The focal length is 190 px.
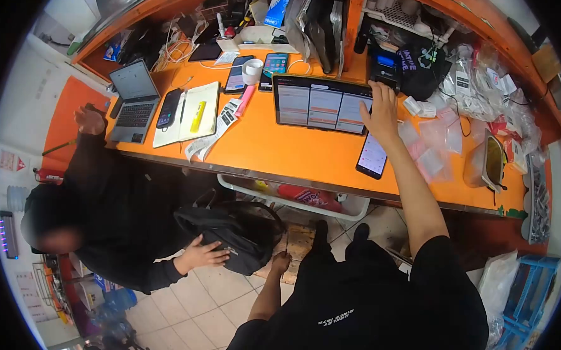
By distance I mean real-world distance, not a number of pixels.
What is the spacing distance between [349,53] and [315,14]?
0.164 m

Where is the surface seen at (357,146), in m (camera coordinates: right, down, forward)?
(0.212, -0.080, 0.504)

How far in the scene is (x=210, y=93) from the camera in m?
0.603

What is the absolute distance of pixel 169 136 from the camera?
0.604m

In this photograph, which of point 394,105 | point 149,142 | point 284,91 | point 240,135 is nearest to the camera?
point 394,105

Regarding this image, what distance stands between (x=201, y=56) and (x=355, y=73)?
630mm

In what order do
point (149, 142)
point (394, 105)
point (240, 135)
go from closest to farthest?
point (394, 105) < point (240, 135) < point (149, 142)

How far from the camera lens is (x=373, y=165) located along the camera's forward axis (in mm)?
485

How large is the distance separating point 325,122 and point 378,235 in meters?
1.071

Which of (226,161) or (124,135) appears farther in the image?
(124,135)

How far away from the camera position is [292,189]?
1.017 metres

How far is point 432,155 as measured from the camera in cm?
46.1

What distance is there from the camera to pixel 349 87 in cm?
39.4

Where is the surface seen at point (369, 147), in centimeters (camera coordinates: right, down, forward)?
(24.7, -7.7, 49.7)

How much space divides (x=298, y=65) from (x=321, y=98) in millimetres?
217

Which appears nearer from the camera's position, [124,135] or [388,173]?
[388,173]

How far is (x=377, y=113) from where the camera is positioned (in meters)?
0.366

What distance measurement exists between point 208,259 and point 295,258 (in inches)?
16.93

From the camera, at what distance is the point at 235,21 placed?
509mm

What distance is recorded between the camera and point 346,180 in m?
0.494

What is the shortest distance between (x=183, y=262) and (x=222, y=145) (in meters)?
0.445

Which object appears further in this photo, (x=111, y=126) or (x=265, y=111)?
(x=111, y=126)

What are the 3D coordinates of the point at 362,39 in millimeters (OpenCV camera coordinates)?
(275, -468, 498)
